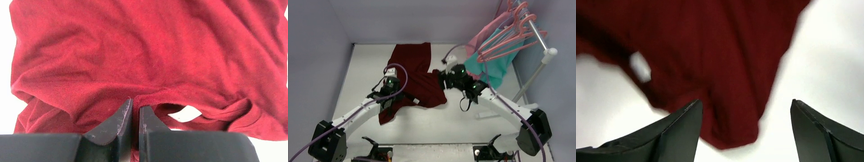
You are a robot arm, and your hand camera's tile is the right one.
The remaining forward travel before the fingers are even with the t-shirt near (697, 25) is 17.6 centimetres.
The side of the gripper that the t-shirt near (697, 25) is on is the left.
